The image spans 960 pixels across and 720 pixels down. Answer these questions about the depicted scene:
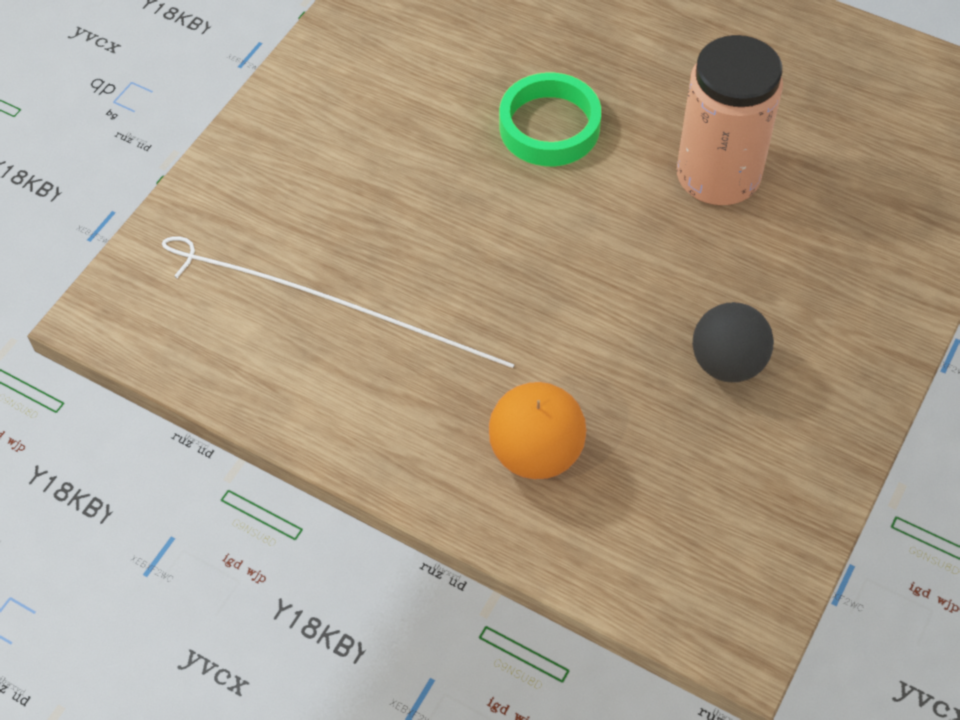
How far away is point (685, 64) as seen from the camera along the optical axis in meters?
1.426

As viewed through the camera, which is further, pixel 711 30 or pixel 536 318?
pixel 711 30

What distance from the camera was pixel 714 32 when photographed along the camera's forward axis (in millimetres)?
1448

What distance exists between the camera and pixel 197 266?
1307mm

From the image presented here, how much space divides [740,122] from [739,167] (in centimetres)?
6.1

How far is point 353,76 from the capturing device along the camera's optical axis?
1.424m

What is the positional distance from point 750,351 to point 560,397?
16.3 centimetres

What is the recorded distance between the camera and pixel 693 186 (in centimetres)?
132.2

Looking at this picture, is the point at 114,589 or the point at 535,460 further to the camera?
the point at 114,589

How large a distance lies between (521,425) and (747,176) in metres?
0.337

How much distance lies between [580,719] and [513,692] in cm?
8.8

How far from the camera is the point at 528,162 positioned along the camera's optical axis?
1364 mm

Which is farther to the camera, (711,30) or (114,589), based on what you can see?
(114,589)

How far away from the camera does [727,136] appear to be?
49.15 inches

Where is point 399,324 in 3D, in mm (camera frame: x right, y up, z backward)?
(-70, 31, -1269)

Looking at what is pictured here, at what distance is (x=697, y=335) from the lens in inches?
47.50

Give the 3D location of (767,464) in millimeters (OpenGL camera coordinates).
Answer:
(234, -85, -1194)
